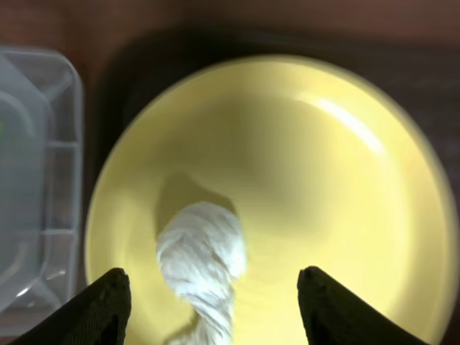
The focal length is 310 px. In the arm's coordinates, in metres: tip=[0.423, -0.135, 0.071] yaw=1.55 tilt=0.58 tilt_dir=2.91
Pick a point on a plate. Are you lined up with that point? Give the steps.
Plate: pixel (274, 138)
Where the gripper would land: (193, 253)
Offset right in the image ~ 0.045 m
Offset up in the image ~ 0.062 m
Image right, in the arm's axes = (cos(yaw), sin(yaw)) = (cos(1.55), sin(1.55)) = (0.021, 1.000)
Image up, in the arm's axes = (-sin(yaw), cos(yaw)) = (-1.000, 0.021)
Move = offset right * image right + offset up * image up = 0.045 * (0.021, 1.000) + 0.062 * (-1.000, 0.021) = (-0.061, 0.046) m
Goal = tip + move = (0.423, -0.135) + (-0.061, 0.046) = (0.362, -0.089) m
Length of the move = sqrt((-0.061)**2 + 0.046**2) = 0.076 m
Lined up (within 0.02 m)? 0.076 >= 0.02, so no
